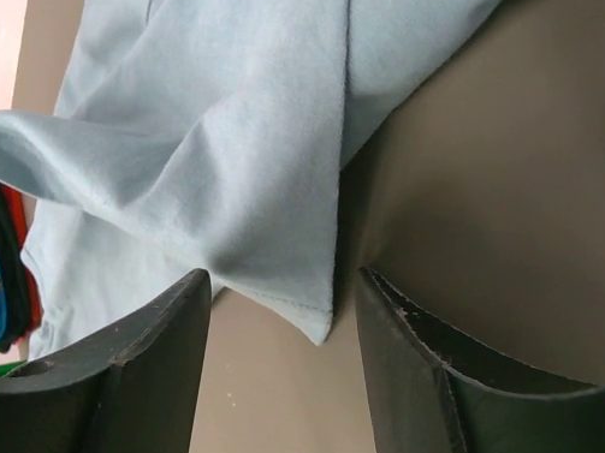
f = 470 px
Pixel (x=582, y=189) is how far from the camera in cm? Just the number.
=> 10.2
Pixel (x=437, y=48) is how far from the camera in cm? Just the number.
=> 11.2
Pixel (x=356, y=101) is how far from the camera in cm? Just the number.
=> 12.8
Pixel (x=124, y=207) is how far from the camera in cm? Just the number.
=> 16.6
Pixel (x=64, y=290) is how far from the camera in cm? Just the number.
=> 44.6
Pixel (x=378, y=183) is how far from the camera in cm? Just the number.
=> 14.5
